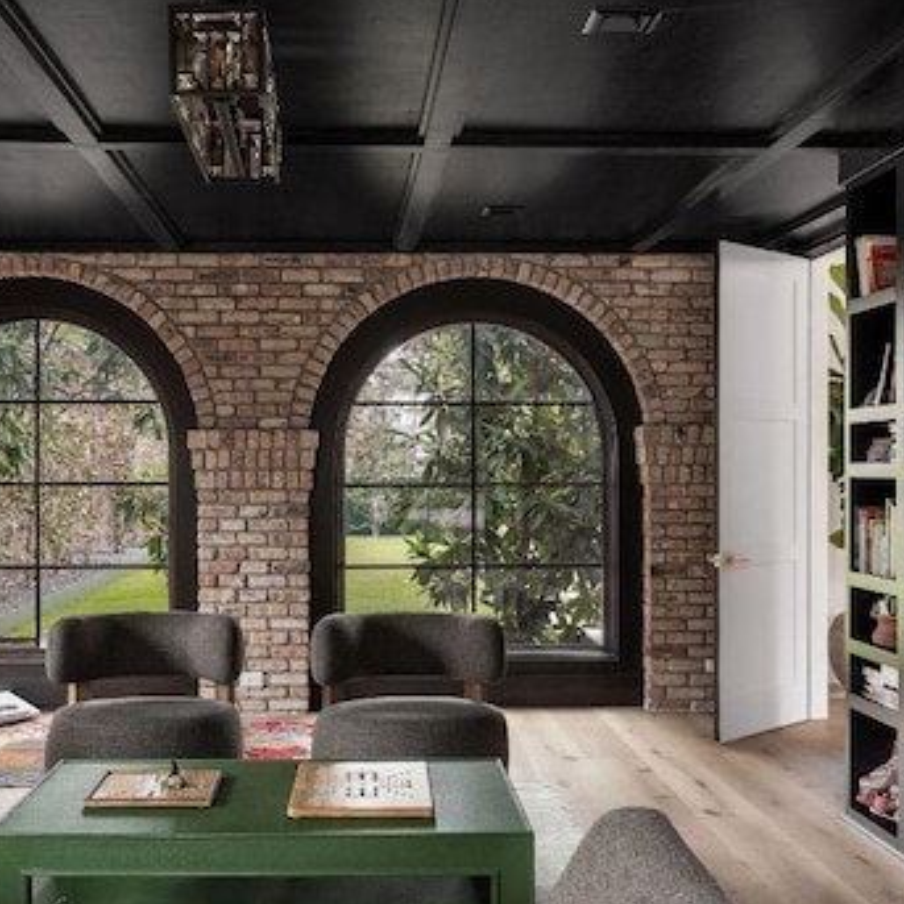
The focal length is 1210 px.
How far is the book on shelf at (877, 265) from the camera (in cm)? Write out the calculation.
Opposite edges: (876, 234), (876, 293)
Real span ≈ 22.3 cm
Apparent span = 293 - 234 = 59 px
Distance from the camera = focal length × real span / apparent span = 1210 × 22.3 / 59 = 457.3 cm
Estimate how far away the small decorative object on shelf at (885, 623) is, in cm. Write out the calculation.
Opposite edges: (883, 595), (884, 649)
Real span ≈ 20.2 cm
Apparent span = √((884 - 883)² + (649 - 595)²) = 54 px
Distance from the camera = focal length × real span / apparent span = 1210 × 20.2 / 54 = 452.6 cm
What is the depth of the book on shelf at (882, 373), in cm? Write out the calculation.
Opposite edges: (891, 342), (867, 405)
Real span ≈ 25.5 cm
Apparent span = √((891 - 867)² + (405 - 342)²) = 67 px
Distance from the camera = focal length × real span / apparent span = 1210 × 25.5 / 67 = 460.5 cm
